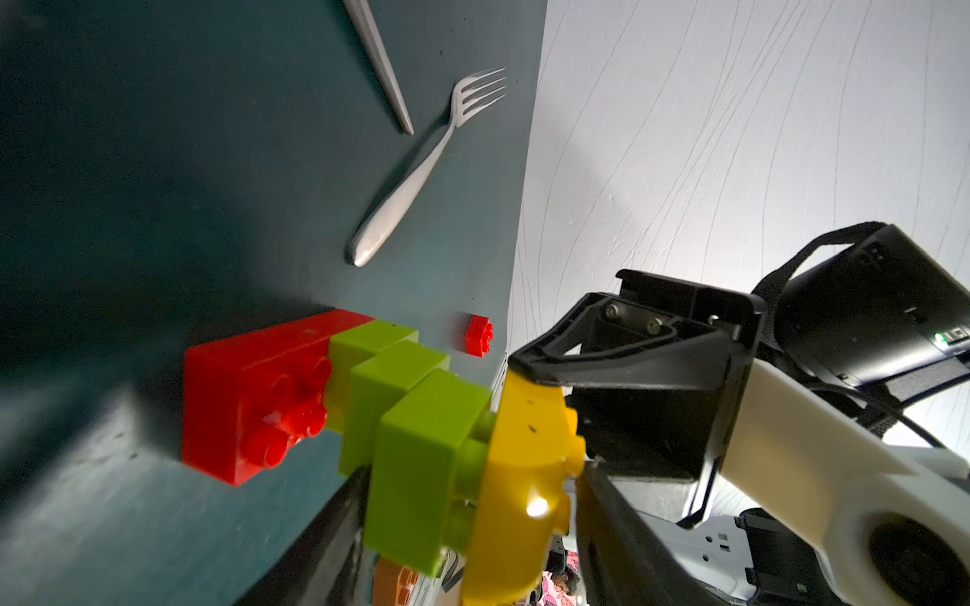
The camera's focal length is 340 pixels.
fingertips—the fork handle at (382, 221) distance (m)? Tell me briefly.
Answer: 0.117 m in a straight line.
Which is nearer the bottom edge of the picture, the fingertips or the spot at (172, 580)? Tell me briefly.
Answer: The spot at (172, 580) is closer to the bottom edge than the fingertips.
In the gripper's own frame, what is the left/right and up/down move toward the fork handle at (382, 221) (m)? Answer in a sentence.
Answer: The gripper should go 0.047 m left and 0.043 m up.
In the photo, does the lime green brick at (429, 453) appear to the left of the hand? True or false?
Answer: True.
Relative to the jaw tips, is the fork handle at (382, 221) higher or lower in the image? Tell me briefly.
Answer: The fork handle at (382, 221) is higher in the image.
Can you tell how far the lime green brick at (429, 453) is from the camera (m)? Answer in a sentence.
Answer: It's about 0.074 m away.
